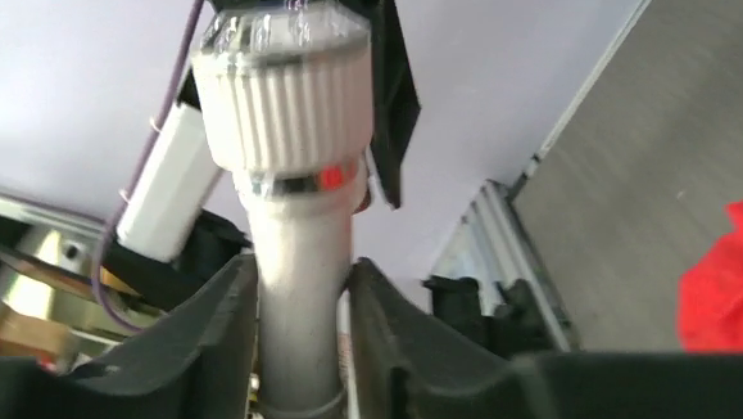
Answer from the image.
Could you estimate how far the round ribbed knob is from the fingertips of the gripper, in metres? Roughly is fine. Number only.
0.07
